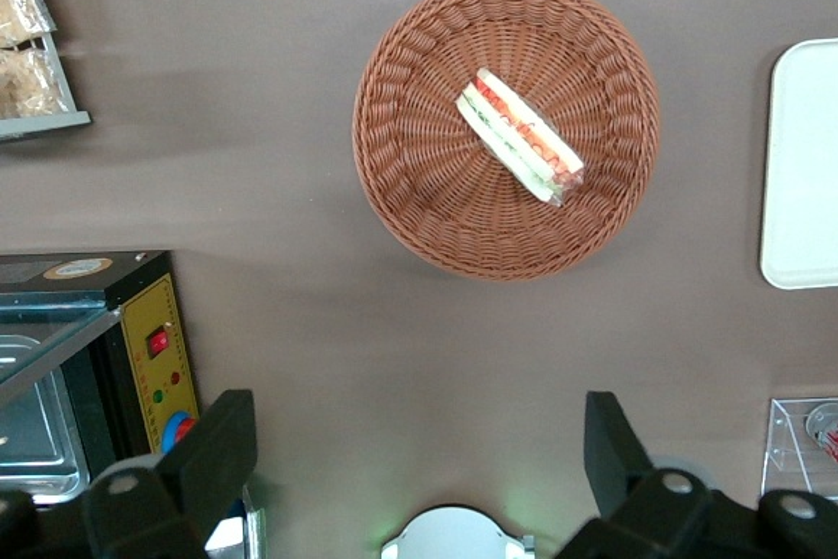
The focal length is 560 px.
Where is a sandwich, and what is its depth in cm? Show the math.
Position in the image: (519, 135)
Edges: (497, 158), (541, 116)
Size in pixels = sqrt((541 - 497)^2 + (158 - 116)^2) = 61 px
Real size: about 5.4 cm
Distance = focal length * real size / size in pixels = 560 * 5.4 / 61 = 49.6 cm
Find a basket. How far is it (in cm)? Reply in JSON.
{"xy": [435, 214], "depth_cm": 60.0}
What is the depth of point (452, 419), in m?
0.69
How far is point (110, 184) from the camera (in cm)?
61.6
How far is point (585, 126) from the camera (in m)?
0.57
